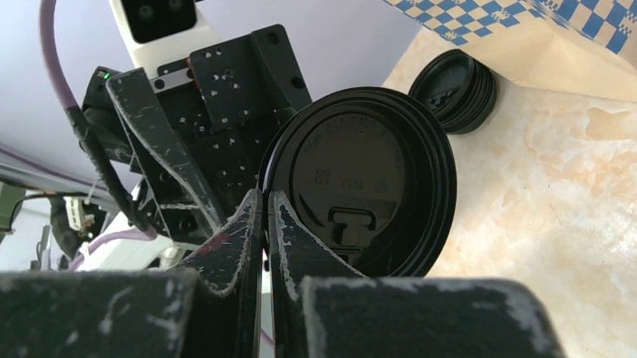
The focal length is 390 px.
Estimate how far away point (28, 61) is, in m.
0.600
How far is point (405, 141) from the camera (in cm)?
17.4
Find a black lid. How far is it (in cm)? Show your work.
Location: (359, 163)
Edges: (301, 110), (445, 237)
Apparent size = √((445 - 301)² + (237 - 110)²) = 192 px
True size ≈ 8.6 cm
Depth = focal length · true size / apparent size = 390 · 8.6 / 192 = 17.5 cm
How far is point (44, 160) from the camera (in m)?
0.693
